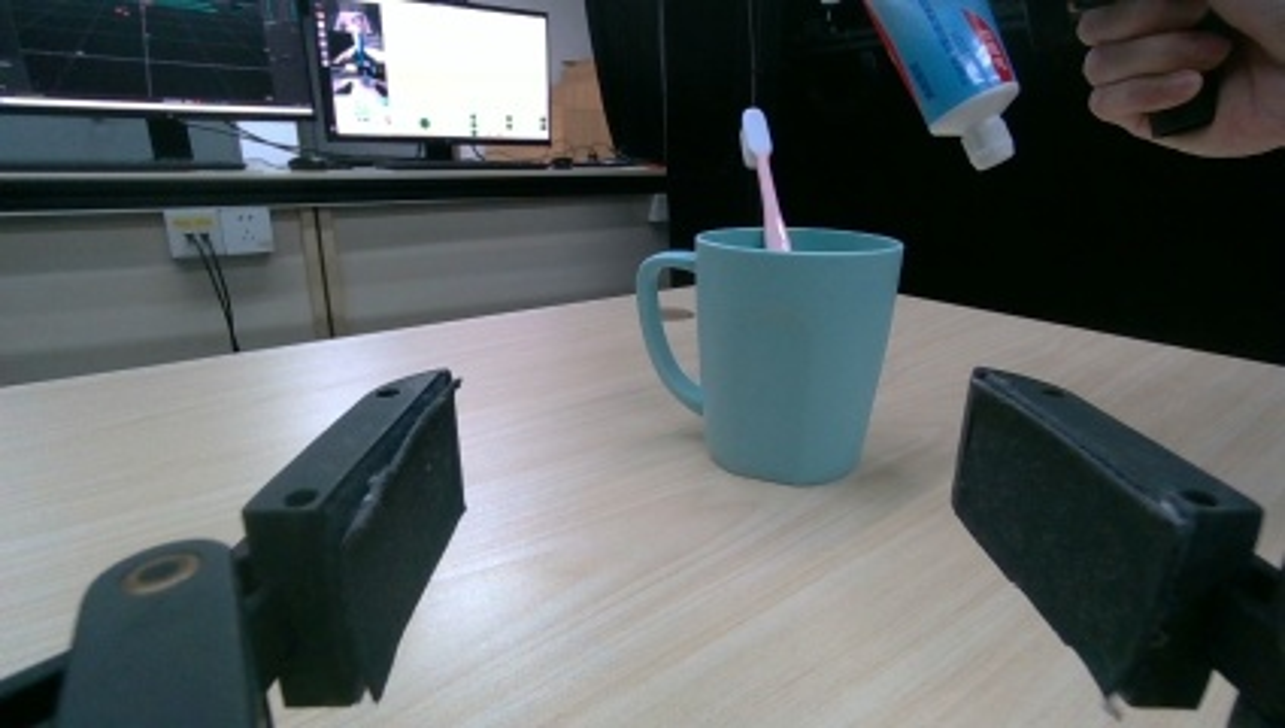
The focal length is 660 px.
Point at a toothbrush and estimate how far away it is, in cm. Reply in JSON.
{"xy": [756, 138], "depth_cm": 33.3}
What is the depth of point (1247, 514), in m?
0.061
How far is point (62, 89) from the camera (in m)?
1.324
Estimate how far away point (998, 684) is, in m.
0.178
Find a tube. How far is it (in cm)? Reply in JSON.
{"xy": [937, 34], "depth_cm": 27.7}
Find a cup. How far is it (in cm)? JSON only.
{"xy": [792, 307], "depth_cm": 25.1}
